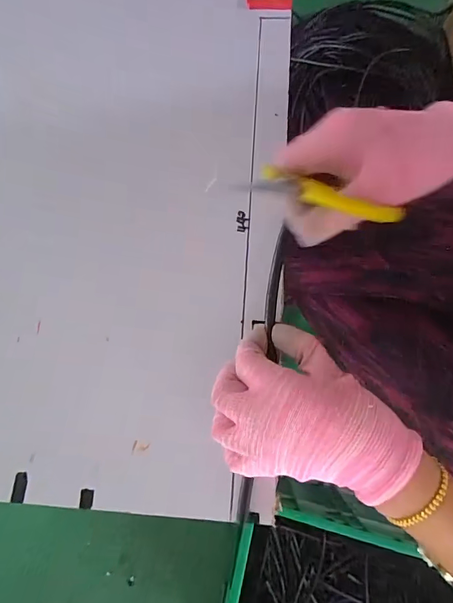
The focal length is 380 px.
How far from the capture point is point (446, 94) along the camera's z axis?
1093 millimetres

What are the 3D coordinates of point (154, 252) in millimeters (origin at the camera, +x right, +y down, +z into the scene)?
(-111, -77, 581)

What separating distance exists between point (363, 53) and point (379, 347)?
0.970 metres

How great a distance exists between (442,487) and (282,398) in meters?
0.115

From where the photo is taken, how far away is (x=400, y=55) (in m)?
0.996

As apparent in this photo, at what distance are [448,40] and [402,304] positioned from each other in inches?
41.07

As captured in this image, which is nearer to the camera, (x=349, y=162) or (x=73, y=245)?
(x=349, y=162)

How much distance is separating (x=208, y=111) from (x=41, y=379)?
1.392ft

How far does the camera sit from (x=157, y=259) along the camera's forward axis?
22.96 inches

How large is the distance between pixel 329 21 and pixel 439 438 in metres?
1.150

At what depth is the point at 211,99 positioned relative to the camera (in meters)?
0.450

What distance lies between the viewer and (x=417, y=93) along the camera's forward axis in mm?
1068

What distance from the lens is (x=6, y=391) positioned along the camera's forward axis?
51.9cm

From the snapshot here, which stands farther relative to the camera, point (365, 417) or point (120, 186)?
point (120, 186)

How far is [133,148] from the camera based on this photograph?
0.511 metres

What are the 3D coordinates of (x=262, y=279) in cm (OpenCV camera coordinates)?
(5.7, -3.6, 58.6)

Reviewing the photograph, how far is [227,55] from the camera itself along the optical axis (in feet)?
1.302

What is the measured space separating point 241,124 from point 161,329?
31.9 centimetres

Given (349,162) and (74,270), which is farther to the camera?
(74,270)

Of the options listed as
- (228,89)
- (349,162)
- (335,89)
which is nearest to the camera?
(349,162)

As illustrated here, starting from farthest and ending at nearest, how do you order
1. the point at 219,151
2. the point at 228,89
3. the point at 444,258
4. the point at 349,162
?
the point at 219,151
the point at 228,89
the point at 444,258
the point at 349,162

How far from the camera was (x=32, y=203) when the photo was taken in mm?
540

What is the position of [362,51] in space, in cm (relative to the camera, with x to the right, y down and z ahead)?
(38.4, -71.2, 99.8)
